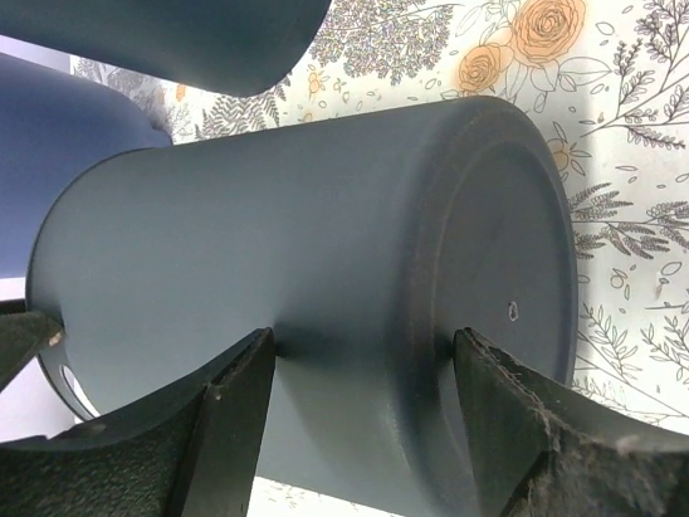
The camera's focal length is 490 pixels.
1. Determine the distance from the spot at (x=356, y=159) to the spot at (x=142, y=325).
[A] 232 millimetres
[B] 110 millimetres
B
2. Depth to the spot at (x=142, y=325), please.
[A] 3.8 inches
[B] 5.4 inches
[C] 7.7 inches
C
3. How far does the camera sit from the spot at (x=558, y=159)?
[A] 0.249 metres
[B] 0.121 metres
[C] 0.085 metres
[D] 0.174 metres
A
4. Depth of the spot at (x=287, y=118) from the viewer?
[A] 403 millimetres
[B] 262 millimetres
A
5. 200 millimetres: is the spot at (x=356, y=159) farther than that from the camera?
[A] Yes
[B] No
B
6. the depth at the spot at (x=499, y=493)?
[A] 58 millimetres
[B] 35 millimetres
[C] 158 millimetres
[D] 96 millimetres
D
